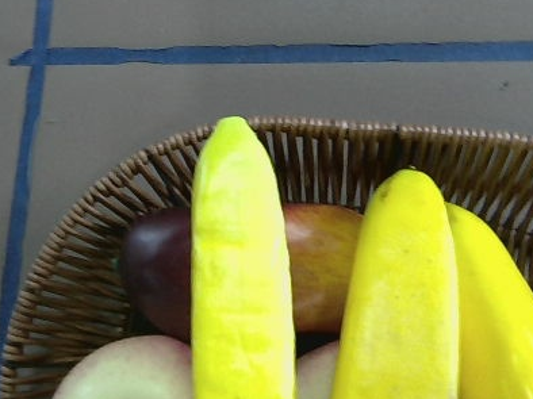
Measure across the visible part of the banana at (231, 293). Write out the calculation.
True size ≈ 3.2 cm
Edge pixels: (192, 294), (290, 292)
Size in the image = sqrt((290 - 192)^2 + (294 - 292)^2) = 98 px
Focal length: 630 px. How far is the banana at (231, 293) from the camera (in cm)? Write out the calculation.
Depth = focal length * true size / size in the image = 630 * 3.2 / 98 = 20.6 cm
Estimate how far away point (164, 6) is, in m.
0.343
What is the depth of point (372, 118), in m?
0.311
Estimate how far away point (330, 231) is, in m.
0.247
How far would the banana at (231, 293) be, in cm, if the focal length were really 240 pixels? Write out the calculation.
Depth = focal length * true size / size in the image = 240 * 3.2 / 98 = 7.8 cm
